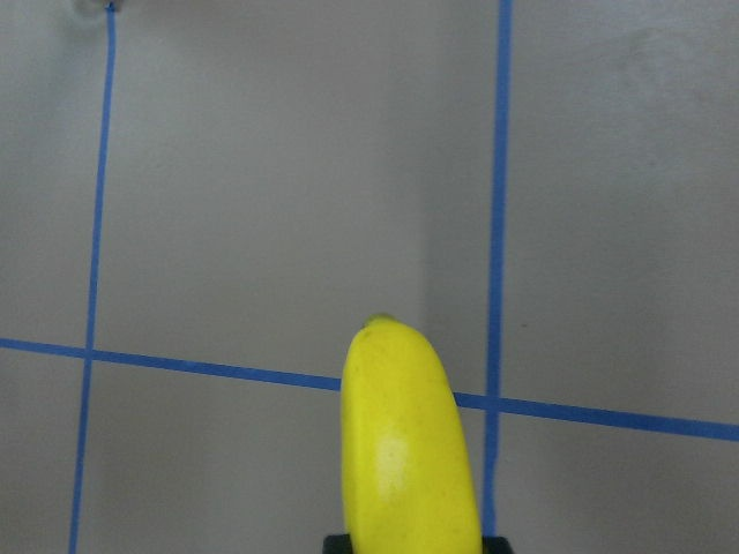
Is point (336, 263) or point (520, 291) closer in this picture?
point (520, 291)

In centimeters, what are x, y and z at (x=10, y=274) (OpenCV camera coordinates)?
(-39.4, -0.1, 58.3)

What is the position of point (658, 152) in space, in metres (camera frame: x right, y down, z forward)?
(0.193, -0.082, 0.356)

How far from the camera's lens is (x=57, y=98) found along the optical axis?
1.891 ft

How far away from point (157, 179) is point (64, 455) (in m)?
0.29

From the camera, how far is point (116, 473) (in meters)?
0.51

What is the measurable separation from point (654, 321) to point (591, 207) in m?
0.09

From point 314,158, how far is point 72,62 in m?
0.33

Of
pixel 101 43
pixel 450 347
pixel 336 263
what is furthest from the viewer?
pixel 101 43

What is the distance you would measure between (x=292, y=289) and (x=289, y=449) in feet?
0.44

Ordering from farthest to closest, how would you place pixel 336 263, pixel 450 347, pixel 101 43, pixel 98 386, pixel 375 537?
pixel 101 43 > pixel 98 386 > pixel 336 263 > pixel 450 347 > pixel 375 537

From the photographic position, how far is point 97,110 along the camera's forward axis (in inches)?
21.74

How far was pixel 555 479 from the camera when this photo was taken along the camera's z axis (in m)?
0.36

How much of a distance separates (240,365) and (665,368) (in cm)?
32.7

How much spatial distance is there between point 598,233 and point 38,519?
593mm

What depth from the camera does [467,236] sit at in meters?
0.40

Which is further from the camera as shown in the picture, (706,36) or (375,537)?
(706,36)

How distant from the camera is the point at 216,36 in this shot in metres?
0.50

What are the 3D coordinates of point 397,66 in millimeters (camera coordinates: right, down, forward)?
(22, -169, 430)

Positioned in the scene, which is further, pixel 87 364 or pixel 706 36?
pixel 87 364

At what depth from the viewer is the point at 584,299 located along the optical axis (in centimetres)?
36.6

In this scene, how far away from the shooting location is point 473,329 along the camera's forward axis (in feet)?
1.29

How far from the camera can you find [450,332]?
0.40 metres
